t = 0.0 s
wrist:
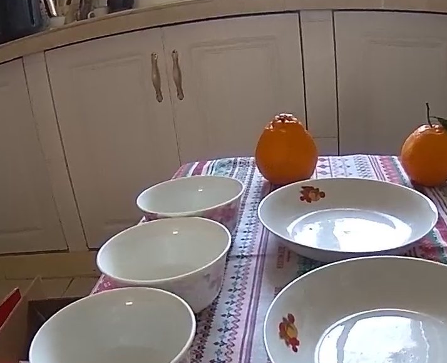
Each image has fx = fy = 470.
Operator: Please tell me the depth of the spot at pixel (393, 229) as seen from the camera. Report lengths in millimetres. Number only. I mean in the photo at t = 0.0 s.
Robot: 455
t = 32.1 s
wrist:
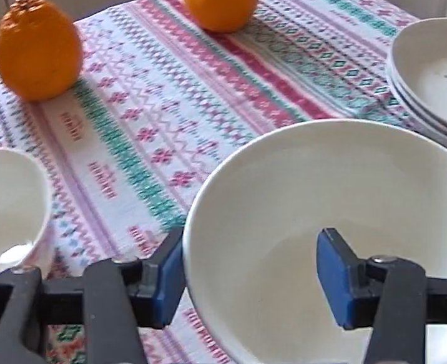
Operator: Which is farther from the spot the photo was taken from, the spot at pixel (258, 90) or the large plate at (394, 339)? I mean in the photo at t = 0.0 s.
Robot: spot at pixel (258, 90)
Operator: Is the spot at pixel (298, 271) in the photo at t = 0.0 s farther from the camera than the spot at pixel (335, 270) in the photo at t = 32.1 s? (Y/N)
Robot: Y
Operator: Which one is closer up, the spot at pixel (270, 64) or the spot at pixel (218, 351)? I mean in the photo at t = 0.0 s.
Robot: spot at pixel (218, 351)
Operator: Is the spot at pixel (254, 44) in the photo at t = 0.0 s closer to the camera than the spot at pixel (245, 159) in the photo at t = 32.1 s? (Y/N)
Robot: N
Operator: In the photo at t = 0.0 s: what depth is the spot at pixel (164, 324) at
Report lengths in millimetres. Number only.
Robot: 301
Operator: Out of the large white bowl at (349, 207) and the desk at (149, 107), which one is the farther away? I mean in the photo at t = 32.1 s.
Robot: desk
